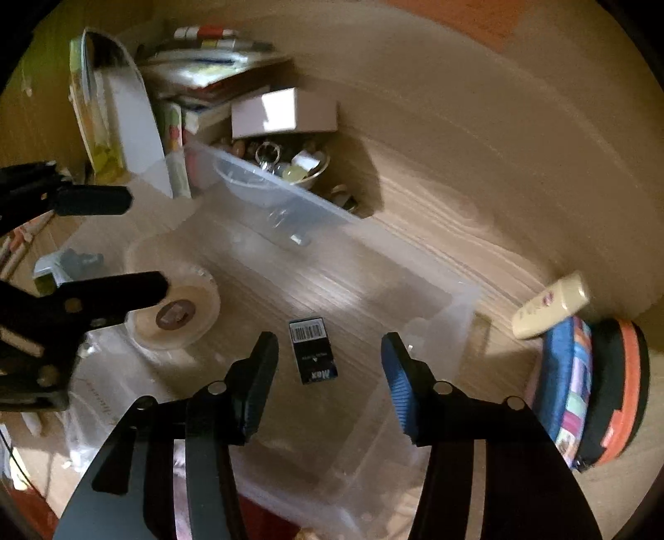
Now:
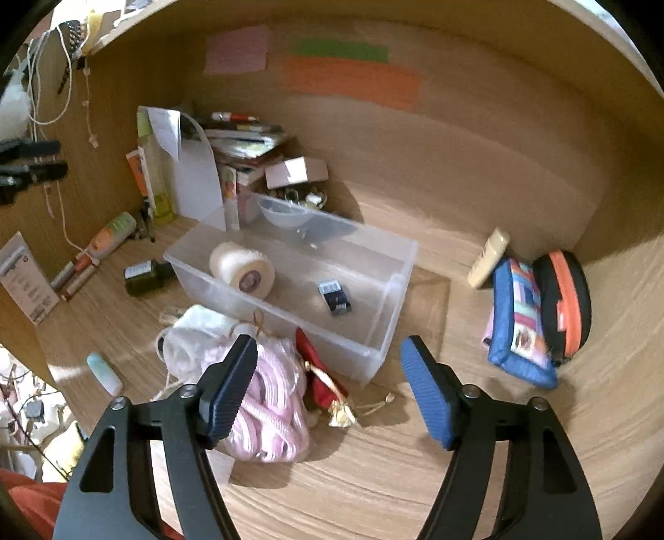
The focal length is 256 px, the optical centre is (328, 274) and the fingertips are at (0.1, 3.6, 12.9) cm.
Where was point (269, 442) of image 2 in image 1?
out of view
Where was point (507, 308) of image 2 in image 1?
[560, 401]
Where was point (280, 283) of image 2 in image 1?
[230, 309]
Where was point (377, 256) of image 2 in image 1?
[394, 272]
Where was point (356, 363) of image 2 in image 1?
[316, 515]
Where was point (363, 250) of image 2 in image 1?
[374, 258]
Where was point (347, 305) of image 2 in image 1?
[331, 372]
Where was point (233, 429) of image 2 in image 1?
out of view
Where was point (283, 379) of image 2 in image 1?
out of view
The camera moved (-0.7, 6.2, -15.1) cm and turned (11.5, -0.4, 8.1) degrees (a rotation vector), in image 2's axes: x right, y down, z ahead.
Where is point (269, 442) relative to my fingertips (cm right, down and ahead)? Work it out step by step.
In image 1: out of view, so can't triangulate
Estimated depth ≈ 16.9 cm
Right of the camera ≈ -4.7 cm
Down from the camera ≈ 13.4 cm
From the fingertips = (right, down, depth) − fingertips = (-4.7, 13.4, 16.9) − (0.1, 3.6, 12.9) = (-4.8, 9.8, 4.0) cm
Between the fingers? no
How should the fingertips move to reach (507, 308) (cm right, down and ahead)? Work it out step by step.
In image 1: (560, 401)
Lens distortion: too large to triangulate
Estimated depth ≈ 25.9 cm
Right of the camera ≈ 22.2 cm
Down from the camera ≈ 4.1 cm
From the fingertips = (right, down, depth) − fingertips = (22.2, 4.1, 25.9) − (0.1, 3.6, 12.9) = (22.1, 0.5, 13.0) cm
Between the fingers? no
